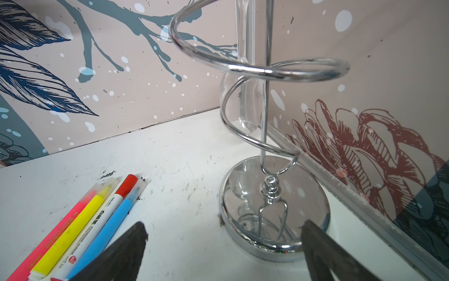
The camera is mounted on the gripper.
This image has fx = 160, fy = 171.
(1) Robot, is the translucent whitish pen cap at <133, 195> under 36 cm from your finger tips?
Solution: Yes.
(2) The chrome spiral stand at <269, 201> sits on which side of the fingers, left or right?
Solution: right
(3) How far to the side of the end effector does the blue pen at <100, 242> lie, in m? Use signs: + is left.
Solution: +0.157
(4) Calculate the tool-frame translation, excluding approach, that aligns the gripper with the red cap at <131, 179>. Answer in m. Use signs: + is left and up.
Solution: [+0.161, -0.093]
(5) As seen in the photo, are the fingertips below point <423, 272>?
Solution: No.
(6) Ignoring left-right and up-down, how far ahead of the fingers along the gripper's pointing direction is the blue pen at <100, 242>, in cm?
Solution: 6.0
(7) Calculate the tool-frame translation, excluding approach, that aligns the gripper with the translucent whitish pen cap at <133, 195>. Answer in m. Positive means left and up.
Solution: [+0.144, -0.099]
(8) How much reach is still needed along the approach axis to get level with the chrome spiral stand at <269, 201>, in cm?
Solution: 9.4
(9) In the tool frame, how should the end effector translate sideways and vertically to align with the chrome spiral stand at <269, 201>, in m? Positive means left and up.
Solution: [-0.061, -0.078]
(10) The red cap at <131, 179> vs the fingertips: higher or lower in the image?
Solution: Higher.
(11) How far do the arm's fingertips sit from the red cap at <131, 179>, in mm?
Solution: 241
